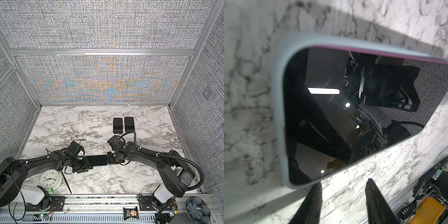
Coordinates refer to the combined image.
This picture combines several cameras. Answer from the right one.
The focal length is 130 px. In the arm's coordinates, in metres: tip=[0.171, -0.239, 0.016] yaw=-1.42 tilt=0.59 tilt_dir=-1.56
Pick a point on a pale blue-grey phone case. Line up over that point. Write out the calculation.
Pale blue-grey phone case: pixel (279, 116)
Where the gripper would land: (333, 175)
Error right in the image ≈ -0.027 m
Error up in the image ≈ 0.063 m
Image right, in the arm's axes = (cos(yaw), sin(yaw)) = (cos(-1.42), sin(-1.42)) = (0.150, -0.989)
Image up, in the arm's axes = (-sin(yaw), cos(yaw)) = (0.989, 0.150)
Move = error right * image right + error up * image up = -0.027 * (0.150, -0.989) + 0.063 * (0.989, 0.150) = (0.058, 0.036) m
Goal = tip + move = (0.171, -0.239) + (0.058, 0.036) = (0.229, -0.203) m
Length of the move = sqrt(0.058^2 + 0.036^2) = 0.068 m
Lined up already (within 0.02 m)? 0.068 >= 0.02, so no
